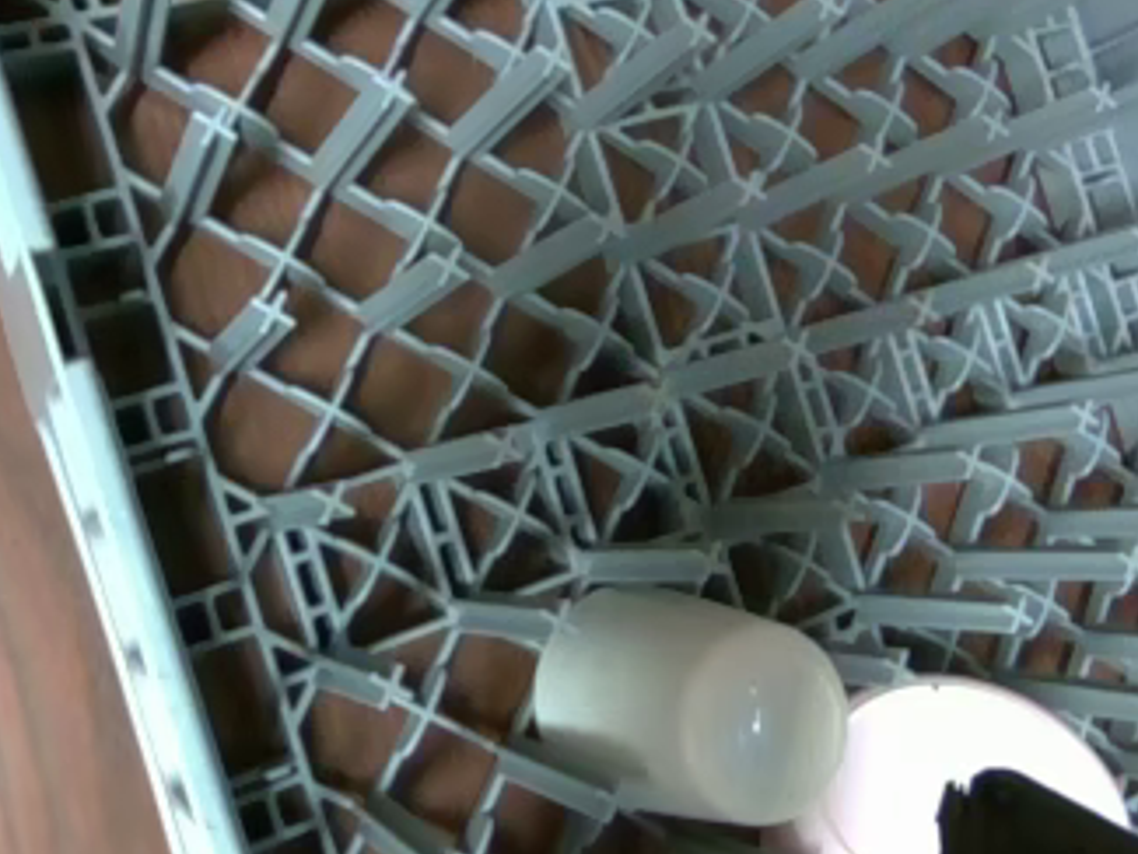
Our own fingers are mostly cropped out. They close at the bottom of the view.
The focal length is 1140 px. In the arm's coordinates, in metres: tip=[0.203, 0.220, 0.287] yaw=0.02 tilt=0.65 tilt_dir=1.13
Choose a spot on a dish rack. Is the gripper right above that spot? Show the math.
Dish rack: pixel (681, 197)
Going straight down, the gripper lands at: (126, 656)
Error right in the image ≈ 0.209 m
Error up in the image ≈ 0.171 m
Image right, in the arm's axes = (cos(yaw), sin(yaw)) = (cos(0.02), sin(0.02)) = (1.000, 0.020)
Image up, in the arm's axes = (-sin(yaw), cos(yaw)) = (-0.020, 1.000)
Move = error right × image right + error up × image up = 0.209 × (1.000, 0.020) + 0.171 × (-0.020, 1.000) = (0.206, 0.175) m
New position = tip + move = (0.203, 0.220) + (0.206, 0.175) = (0.409, 0.395) m
Length of the move = √(0.206² + 0.175²) = 0.270 m
Lined up (within 0.02 m)? 0.270 ≥ 0.02, so no
